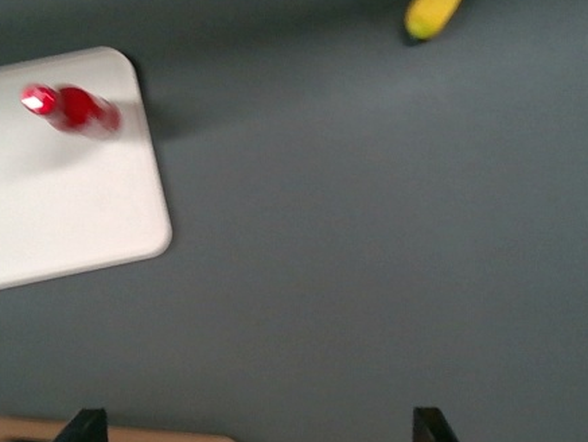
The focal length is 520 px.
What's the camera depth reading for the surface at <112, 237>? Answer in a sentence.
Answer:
That's 66.7 cm.
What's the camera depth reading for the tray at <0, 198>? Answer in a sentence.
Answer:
That's 65.2 cm.
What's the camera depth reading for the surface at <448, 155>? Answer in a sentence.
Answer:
That's 69.1 cm.
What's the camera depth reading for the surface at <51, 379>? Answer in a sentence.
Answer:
That's 67.6 cm.
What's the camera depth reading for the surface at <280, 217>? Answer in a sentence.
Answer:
That's 68.2 cm.
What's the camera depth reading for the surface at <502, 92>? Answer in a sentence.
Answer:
That's 68.9 cm.
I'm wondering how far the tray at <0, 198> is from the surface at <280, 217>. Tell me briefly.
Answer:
Somewhere around 35.8 cm.
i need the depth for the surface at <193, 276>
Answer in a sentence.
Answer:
The depth is 68.0 cm.
